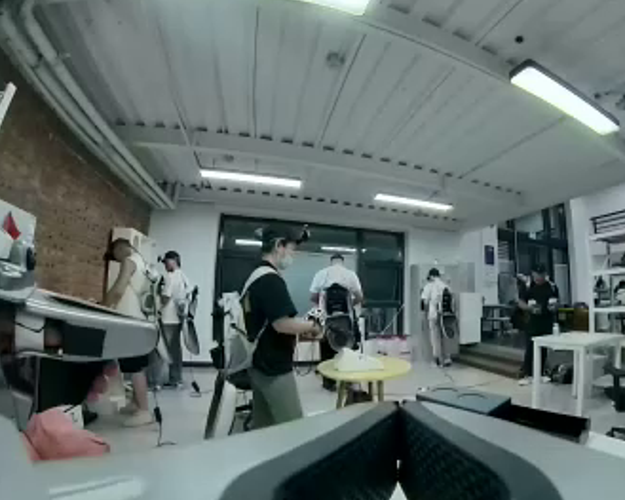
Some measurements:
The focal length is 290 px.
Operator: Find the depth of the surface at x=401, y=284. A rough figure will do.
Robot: about 5.5 metres
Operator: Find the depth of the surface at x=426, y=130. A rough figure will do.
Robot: about 2.8 metres
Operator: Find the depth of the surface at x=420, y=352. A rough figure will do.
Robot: about 4.8 metres
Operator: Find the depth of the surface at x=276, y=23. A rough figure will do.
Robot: about 1.8 metres
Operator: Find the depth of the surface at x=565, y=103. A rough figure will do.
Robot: about 1.4 metres
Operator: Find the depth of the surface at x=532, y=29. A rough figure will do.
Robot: about 1.3 metres
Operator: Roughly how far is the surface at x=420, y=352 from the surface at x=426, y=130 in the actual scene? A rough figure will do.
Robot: about 3.9 metres
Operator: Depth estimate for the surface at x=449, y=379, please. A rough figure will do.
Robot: about 3.5 metres
